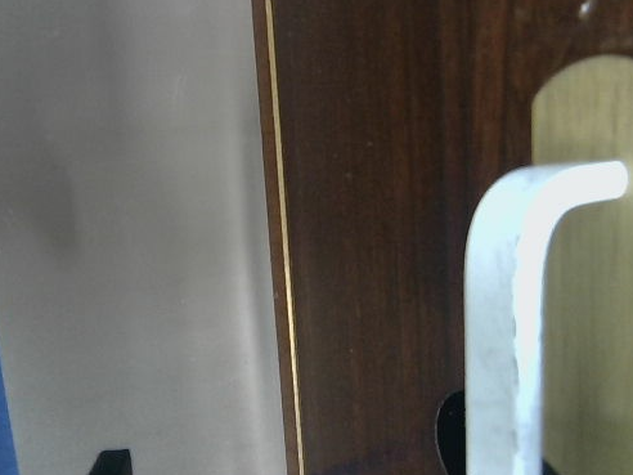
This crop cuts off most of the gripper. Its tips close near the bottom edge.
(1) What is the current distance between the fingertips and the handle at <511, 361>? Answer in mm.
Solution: Looks like 66 mm.
